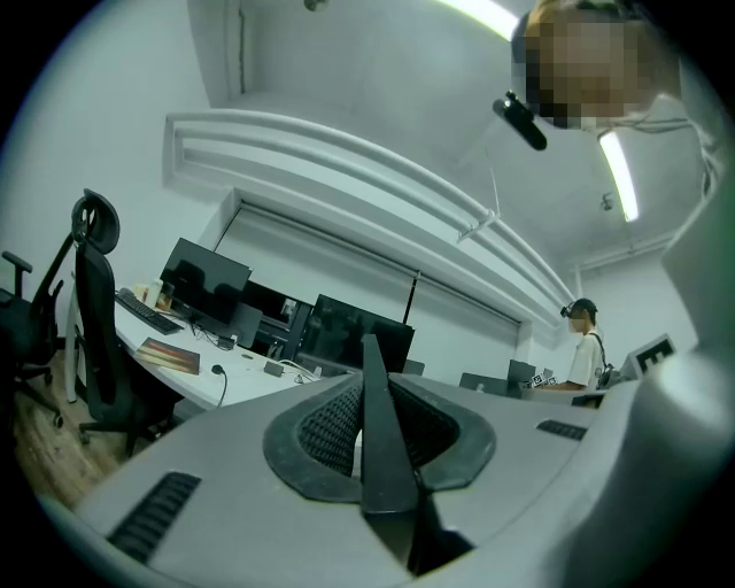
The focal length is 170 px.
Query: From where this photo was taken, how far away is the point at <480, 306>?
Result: That's 1.72 m.
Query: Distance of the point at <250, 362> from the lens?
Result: Roughly 0.74 m from the viewpoint.
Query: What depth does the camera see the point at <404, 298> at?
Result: 1.51 m, roughly.
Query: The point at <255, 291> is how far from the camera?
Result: 1.24 m from the camera.
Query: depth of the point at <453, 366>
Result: Roughly 1.54 m from the viewpoint.
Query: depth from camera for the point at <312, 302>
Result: Maybe 1.30 m.
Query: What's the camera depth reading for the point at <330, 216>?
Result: About 1.23 m.
